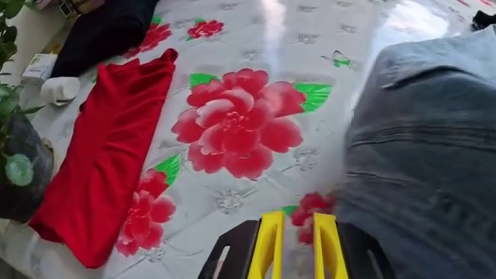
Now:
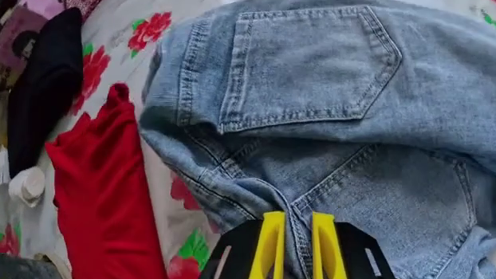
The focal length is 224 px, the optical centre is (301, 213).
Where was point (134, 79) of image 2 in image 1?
[183, 53]
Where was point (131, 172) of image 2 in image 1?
[155, 103]
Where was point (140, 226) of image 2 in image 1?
[141, 138]
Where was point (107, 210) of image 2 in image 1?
[123, 121]
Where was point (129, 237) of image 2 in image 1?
[129, 142]
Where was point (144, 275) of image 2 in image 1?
[124, 171]
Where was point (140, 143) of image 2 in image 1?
[168, 90]
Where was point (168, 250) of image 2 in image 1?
[150, 163]
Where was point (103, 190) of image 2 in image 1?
[128, 107]
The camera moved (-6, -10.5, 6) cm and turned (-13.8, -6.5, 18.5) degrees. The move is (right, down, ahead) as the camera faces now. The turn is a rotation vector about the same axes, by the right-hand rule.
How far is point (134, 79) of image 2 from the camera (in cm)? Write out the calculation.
Match in image 1: (183, 53)
Lens distortion: too large to triangulate
Depth by eye ≈ 20.5 cm
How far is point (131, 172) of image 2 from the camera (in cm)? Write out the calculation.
Match in image 1: (155, 103)
Lens distortion: too large to triangulate
Depth by eye ≈ 18.7 cm
